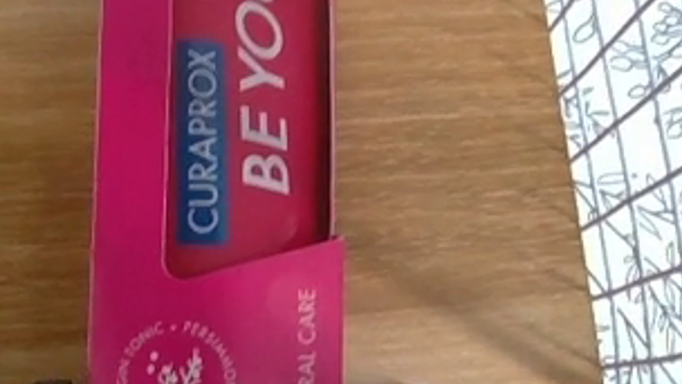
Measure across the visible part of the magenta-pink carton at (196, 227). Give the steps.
Real size ≈ 3.6 cm
Endpoints: (94, 226), (332, 229)
Size in the image = √((332 − 94)² + (229 − 226)²) = 238 px
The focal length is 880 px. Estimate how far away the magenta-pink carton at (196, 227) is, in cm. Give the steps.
Distance = focal length × real size / size in the image = 880 × 3.6 / 238 = 13.3 cm
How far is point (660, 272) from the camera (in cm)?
17.4
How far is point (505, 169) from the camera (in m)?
0.163
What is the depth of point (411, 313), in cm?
15.9
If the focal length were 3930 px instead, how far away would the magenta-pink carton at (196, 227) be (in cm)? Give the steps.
Distance = focal length × real size / size in the image = 3930 × 3.6 / 238 = 59.4 cm
